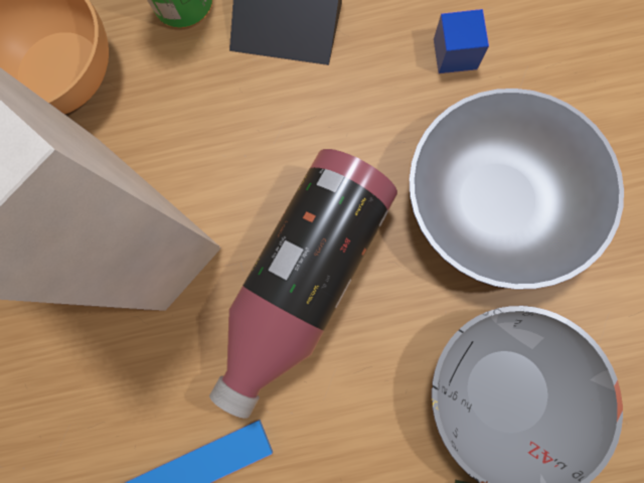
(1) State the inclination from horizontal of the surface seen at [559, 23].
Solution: around 0°
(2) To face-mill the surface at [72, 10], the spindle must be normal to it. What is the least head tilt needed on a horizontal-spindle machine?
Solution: around 31°
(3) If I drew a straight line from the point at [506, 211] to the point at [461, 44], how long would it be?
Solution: around 0.13 m
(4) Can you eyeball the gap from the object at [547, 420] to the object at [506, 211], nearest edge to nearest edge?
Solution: around 0.01 m
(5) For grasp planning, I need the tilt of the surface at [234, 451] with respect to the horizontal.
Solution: around 0°
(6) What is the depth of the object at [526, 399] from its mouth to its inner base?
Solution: around 0.03 m
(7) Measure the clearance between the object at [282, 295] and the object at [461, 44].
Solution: around 0.12 m
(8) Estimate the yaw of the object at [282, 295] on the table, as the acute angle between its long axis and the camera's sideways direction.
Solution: around 61°
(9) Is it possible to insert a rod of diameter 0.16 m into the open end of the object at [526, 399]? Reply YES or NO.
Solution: NO
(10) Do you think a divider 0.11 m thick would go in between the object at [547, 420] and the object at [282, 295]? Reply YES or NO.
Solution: NO
